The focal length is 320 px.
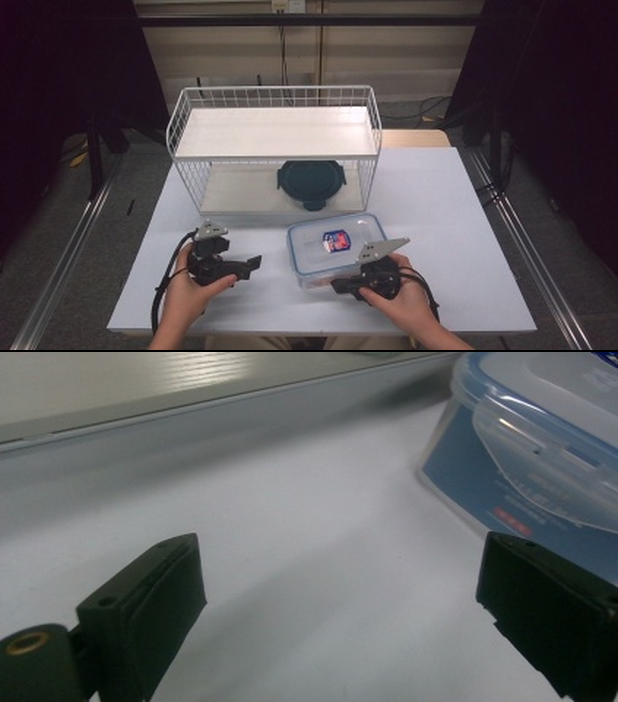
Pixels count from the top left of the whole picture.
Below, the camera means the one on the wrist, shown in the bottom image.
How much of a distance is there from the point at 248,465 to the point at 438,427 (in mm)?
98

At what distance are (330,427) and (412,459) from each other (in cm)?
5.3

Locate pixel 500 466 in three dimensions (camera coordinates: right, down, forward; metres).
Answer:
(0.083, -0.026, 0.135)

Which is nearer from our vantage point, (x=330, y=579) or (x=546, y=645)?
(x=546, y=645)

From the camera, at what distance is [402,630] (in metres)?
0.135

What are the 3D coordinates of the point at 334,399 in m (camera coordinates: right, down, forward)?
(0.017, -0.080, 0.199)

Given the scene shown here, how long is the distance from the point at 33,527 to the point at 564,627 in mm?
172

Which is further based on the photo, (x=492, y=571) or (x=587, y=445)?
(x=587, y=445)

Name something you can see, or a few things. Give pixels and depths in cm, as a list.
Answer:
- box [538,462]: 12.1 cm

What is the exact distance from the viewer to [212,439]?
162mm

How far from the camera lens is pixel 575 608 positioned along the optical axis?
0.063 m

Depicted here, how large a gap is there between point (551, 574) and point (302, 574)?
3.52 inches

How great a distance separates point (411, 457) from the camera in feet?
0.621

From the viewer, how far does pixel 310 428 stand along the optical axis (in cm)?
18.2

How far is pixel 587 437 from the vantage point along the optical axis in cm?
11.6

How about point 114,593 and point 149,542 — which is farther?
point 149,542

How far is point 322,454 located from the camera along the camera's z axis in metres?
0.174

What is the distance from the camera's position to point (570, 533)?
12.9cm
